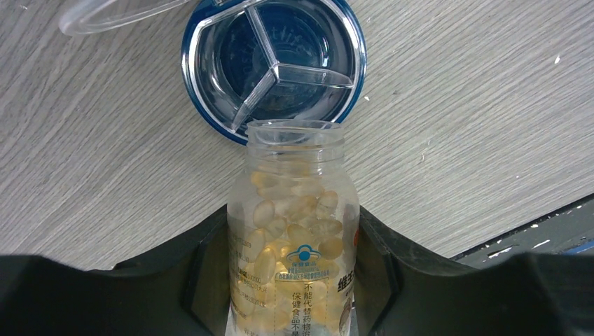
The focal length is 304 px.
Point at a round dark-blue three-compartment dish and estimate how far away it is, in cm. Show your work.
Position in the image: (187, 76)
Endpoints: (182, 71), (366, 71)
Apparent size = 366 - 182 = 184 px
Physical size ≈ 7.4 cm
Depth = focal length * physical size / apparent size = 304 * 7.4 / 184 = 12.2 cm
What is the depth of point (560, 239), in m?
0.246
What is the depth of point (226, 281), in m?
0.116
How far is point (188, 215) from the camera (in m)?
0.192
